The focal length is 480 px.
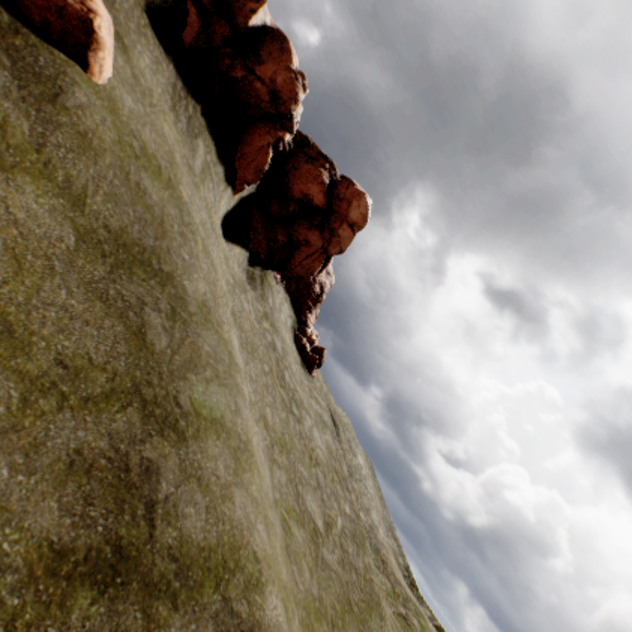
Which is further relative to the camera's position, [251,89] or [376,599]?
[376,599]

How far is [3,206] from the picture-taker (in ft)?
29.5

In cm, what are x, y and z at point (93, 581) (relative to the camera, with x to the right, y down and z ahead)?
(-355, 428, 851)

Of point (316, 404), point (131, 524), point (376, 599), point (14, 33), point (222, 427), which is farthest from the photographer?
point (316, 404)

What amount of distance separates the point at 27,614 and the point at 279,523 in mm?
10878

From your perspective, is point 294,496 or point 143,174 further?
point 294,496

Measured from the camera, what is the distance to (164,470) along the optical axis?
34.7 ft

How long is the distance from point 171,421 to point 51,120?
22.6 ft

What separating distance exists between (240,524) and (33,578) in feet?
17.2

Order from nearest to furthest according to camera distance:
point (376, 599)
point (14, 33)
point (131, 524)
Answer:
point (131, 524) < point (14, 33) < point (376, 599)

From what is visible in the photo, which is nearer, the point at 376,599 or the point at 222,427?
the point at 222,427

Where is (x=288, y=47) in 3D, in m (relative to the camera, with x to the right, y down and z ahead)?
(-1.25, -12.85, 22.45)

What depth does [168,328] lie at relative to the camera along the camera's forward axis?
12.6 metres

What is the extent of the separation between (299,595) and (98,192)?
14.2 meters

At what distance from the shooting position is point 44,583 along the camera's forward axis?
7.91 m

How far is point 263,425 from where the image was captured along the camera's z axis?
19486 mm

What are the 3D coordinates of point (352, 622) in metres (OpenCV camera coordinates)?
(1.58, 12.52, 20.45)

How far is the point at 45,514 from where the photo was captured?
8.33m

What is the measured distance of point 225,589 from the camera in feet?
36.3

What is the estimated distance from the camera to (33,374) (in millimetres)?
8893

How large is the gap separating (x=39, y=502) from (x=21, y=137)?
21.8 feet

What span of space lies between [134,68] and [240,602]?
1486 centimetres

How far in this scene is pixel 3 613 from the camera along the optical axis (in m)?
7.28
